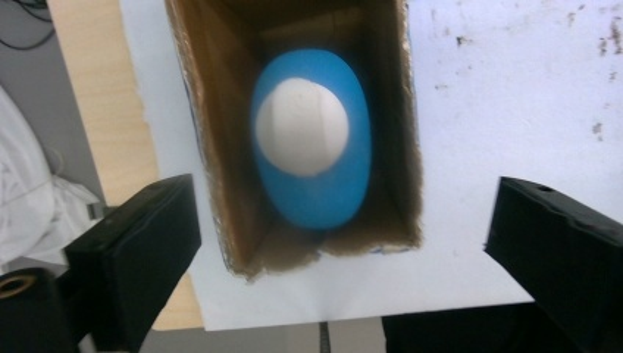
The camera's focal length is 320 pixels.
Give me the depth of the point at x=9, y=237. Depth: 102.5 cm.
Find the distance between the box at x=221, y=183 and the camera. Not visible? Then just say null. Around 15.7 cm.
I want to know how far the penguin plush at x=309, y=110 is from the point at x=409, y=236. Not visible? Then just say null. null
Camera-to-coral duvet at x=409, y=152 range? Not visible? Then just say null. null
